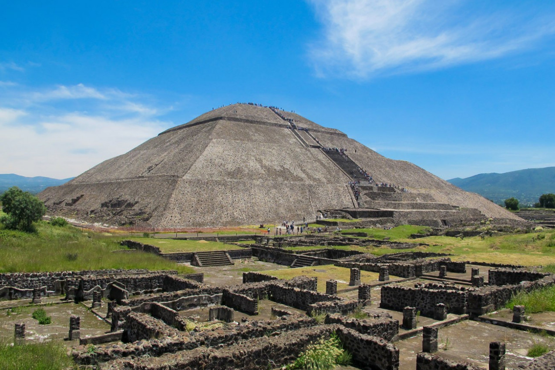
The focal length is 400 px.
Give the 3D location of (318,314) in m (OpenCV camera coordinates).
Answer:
(1.32, 4.19, 13.06)

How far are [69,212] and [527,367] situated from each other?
2860 inches

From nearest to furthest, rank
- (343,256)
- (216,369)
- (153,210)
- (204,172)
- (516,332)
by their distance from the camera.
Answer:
(216,369) → (516,332) → (343,256) → (153,210) → (204,172)

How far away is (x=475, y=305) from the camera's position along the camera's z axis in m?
14.5

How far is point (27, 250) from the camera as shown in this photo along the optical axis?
77.5 feet

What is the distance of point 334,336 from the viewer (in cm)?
1060

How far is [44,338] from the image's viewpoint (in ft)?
43.5

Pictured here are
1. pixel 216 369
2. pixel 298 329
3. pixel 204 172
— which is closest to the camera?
pixel 216 369

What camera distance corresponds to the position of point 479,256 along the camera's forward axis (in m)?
30.9

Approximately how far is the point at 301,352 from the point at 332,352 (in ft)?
2.63

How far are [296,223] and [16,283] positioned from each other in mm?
44024

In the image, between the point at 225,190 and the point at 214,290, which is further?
the point at 225,190

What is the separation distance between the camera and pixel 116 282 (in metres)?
19.5

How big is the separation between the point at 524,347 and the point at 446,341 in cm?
201

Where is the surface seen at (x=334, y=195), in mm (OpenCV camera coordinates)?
(10464, 1892, 74875)

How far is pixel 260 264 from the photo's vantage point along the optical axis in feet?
105

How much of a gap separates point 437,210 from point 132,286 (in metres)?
63.4

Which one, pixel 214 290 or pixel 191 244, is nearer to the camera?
pixel 214 290

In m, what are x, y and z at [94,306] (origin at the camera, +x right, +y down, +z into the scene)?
(-7.87, 5.23, 17.42)

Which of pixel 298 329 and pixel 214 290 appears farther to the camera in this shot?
pixel 214 290

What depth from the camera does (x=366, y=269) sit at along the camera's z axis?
26.0 metres

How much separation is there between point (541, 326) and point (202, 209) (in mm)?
49397

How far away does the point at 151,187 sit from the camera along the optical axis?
214 ft
